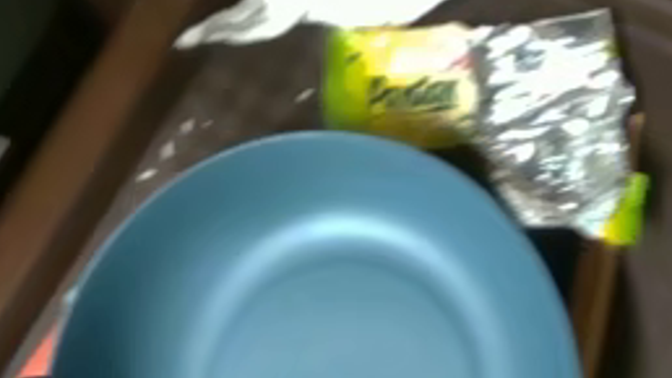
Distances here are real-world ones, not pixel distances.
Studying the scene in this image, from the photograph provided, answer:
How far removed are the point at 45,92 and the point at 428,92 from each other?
7.23 inches

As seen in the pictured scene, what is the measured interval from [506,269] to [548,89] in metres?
0.08

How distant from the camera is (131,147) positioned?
0.42 meters

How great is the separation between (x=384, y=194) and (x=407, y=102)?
49 mm

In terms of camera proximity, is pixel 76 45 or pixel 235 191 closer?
pixel 235 191

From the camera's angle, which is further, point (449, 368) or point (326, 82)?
point (326, 82)

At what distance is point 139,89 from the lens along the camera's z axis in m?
0.42

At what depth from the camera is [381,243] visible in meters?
0.36

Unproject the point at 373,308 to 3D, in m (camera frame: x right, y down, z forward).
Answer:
(0.017, 0.049, 0.357)

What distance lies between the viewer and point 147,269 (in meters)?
0.36

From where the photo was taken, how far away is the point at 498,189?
0.35 m

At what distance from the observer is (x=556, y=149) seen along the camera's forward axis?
33.0 centimetres

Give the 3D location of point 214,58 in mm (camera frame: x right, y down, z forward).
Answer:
(-55, -62, 414)

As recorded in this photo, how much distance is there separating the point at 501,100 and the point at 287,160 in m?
0.09

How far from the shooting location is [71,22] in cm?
42.0

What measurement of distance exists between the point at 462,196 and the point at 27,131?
0.736 feet

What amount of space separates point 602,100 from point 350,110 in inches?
4.41

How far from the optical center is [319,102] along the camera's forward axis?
390 millimetres

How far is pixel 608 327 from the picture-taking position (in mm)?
323

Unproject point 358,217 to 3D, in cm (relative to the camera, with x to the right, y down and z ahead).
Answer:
(1.1, 1.2, 35.6)

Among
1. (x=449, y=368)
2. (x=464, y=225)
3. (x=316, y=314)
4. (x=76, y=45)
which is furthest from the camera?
(x=76, y=45)

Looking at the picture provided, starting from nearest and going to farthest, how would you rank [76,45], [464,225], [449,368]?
[464,225] → [449,368] → [76,45]

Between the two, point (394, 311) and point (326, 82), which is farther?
point (326, 82)
